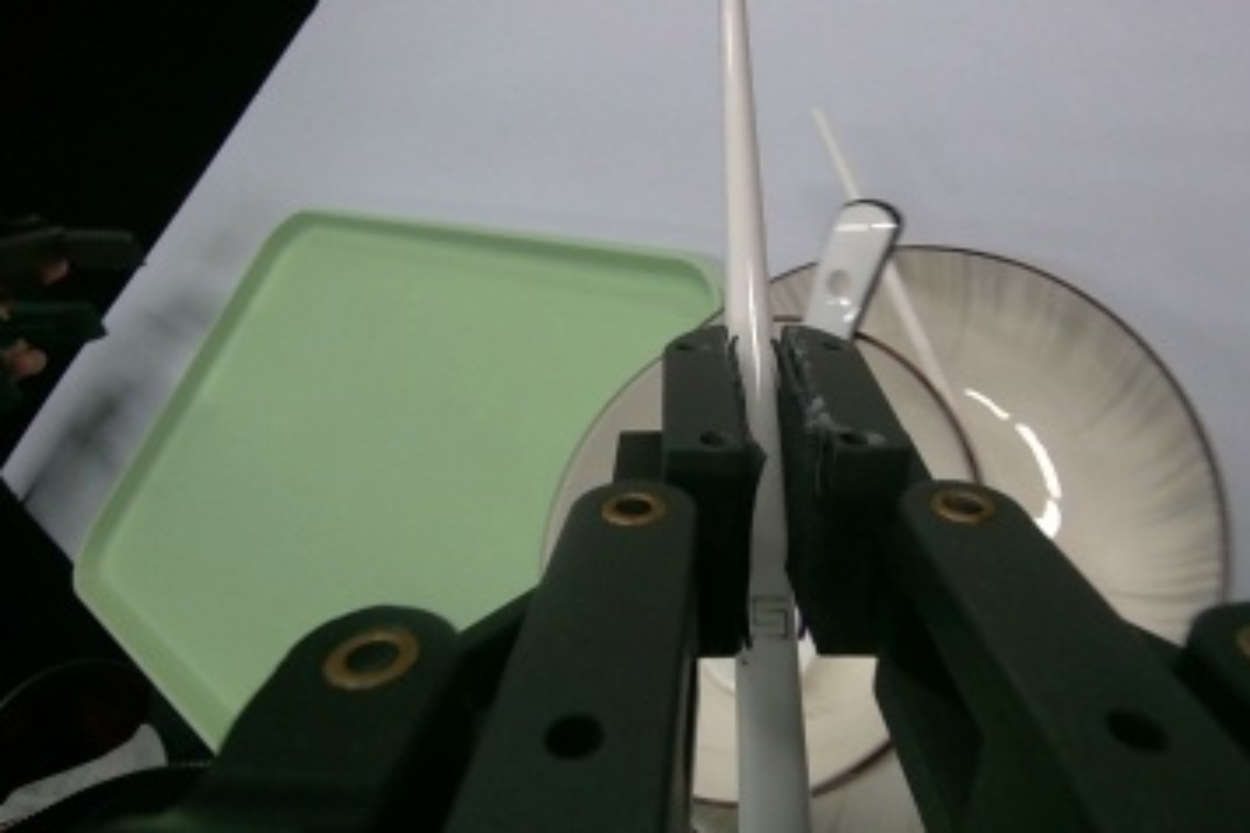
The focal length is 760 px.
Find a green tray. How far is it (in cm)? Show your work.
Position in the image: (421, 351)
Edges: (192, 722), (518, 236)
Size in the image = √((518 - 192)² + (722 - 236)²) = 585 px
Actual size ≈ 27.2 cm
Distance = focal length × actual size / size in the image = 760 × 27.2 / 585 = 35.3 cm
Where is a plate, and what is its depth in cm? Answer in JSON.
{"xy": [1066, 425], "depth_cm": 21.6}
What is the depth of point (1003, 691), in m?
0.06
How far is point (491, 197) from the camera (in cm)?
41.9
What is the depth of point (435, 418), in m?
0.36
